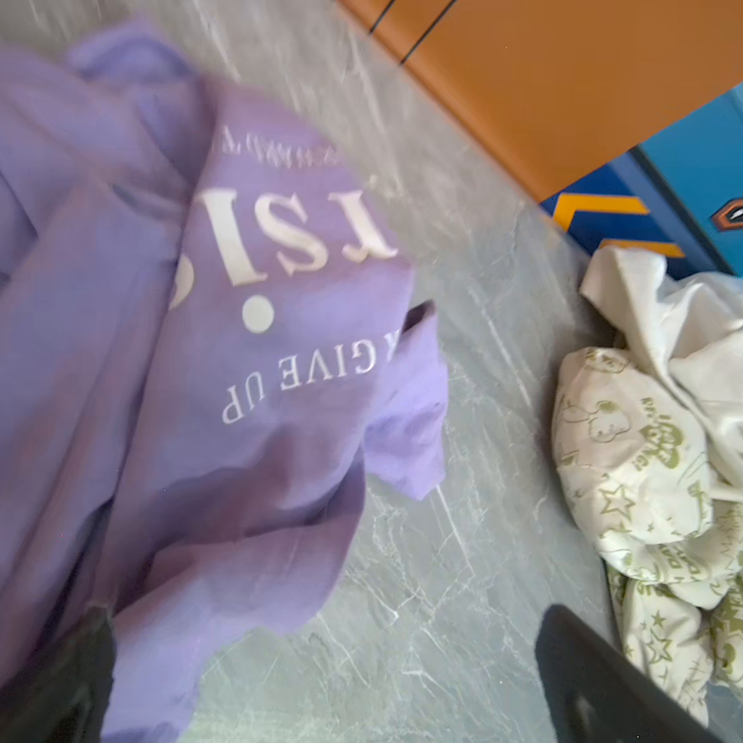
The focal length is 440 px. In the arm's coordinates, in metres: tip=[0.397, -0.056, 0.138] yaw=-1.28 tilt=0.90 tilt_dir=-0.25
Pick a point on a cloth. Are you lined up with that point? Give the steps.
Cloth: pixel (122, 448)
Spot straight below the gripper: (236, 599)
Gap right in the image ≈ -0.036 m
Gap up in the image ≈ 0.042 m
Image right, in the arm's axes = (cos(yaw), sin(yaw)) = (cos(-1.28), sin(-1.28)) = (0.287, -0.958)
Image up, in the arm's axes = (-sin(yaw), cos(yaw)) = (0.958, 0.287)
Move = gap right * image right + gap up * image up = -0.036 * (0.287, -0.958) + 0.042 * (0.958, 0.287) = (0.030, 0.047) m
Goal = tip + move = (0.397, -0.056) + (0.030, 0.047) = (0.427, -0.009) m
Distance to move = sqrt(0.030^2 + 0.047^2) = 0.056 m
Lined up (within 0.02 m)? 0.056 >= 0.02, so no
